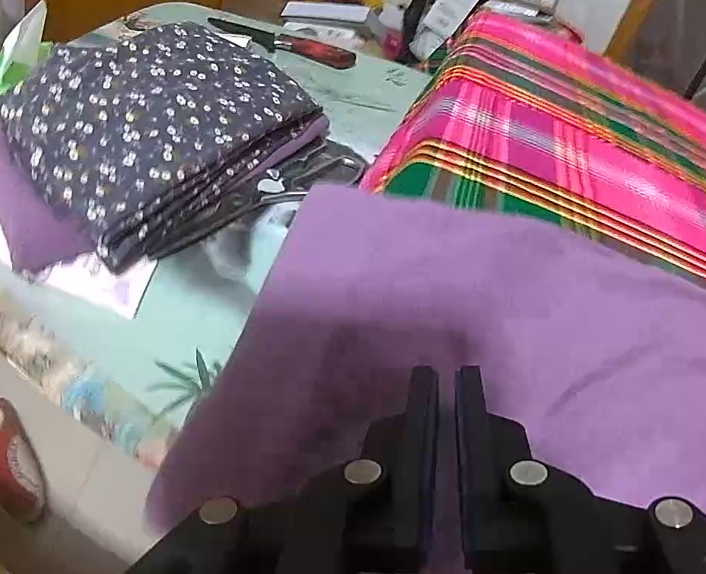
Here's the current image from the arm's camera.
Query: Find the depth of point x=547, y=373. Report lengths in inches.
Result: about 5.6 in
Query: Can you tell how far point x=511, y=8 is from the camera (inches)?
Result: about 40.1 in
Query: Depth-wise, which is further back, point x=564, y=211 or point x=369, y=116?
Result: point x=369, y=116
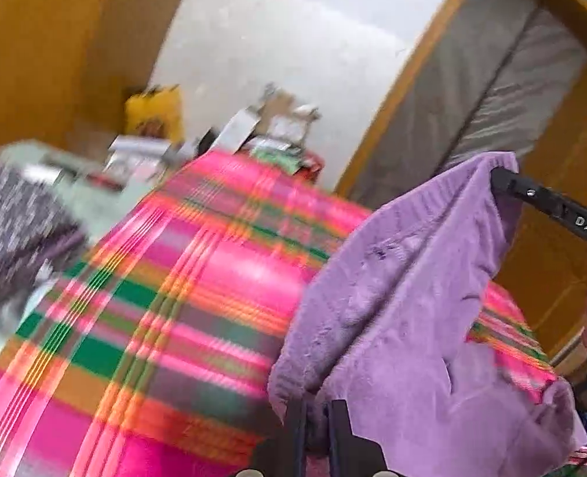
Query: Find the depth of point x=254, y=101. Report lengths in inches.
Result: about 55.0 in
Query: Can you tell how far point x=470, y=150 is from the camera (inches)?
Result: about 64.7 in
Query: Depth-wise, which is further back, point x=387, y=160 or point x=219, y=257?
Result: point x=387, y=160
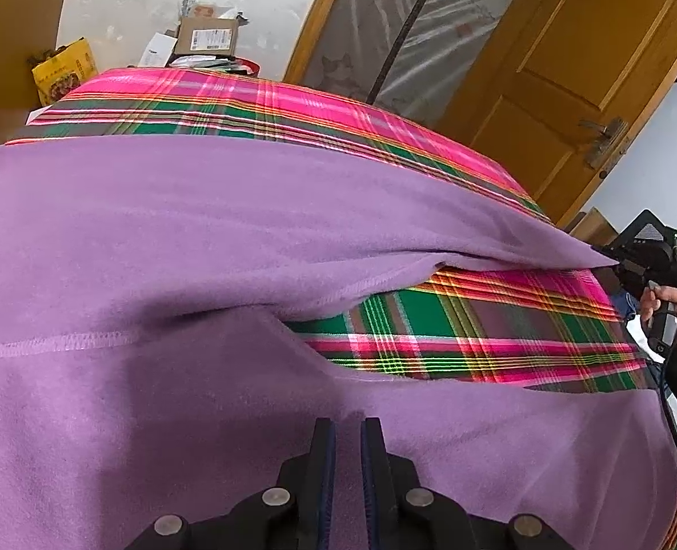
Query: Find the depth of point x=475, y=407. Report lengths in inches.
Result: about 6.1 in
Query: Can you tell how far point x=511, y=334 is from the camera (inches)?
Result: about 9.4 in
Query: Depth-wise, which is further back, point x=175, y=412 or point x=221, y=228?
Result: point x=221, y=228
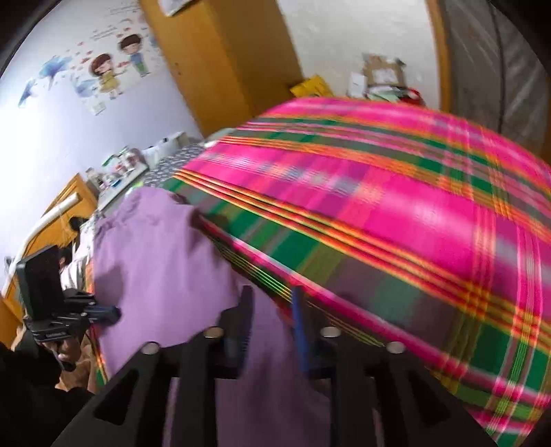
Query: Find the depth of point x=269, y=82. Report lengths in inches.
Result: about 41.9 in
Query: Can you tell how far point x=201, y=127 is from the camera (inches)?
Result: about 54.2 in
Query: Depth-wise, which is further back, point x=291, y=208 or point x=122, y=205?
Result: point x=122, y=205
